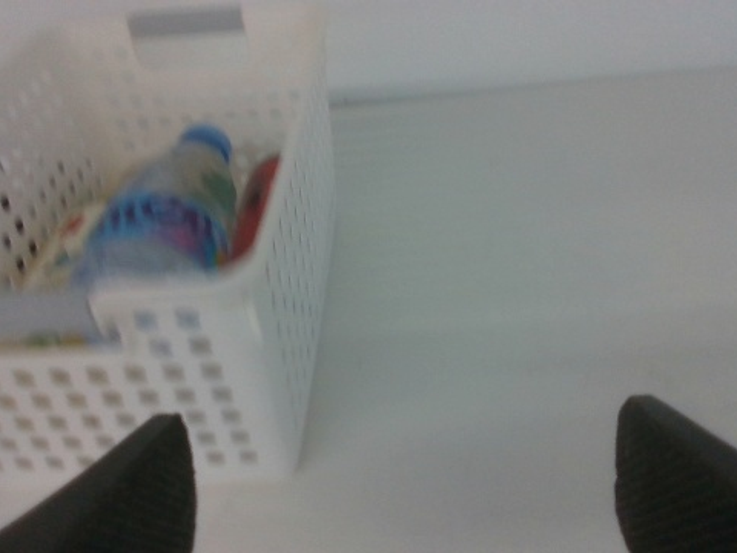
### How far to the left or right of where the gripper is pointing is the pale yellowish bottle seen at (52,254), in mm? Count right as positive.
-208

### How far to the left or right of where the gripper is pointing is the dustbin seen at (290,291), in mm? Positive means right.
-51

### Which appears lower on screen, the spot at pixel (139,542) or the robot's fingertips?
the spot at pixel (139,542)

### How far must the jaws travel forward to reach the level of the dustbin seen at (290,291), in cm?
20.6

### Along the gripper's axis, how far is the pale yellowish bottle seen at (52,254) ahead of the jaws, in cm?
30.2

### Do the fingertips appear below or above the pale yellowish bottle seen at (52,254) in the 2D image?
below

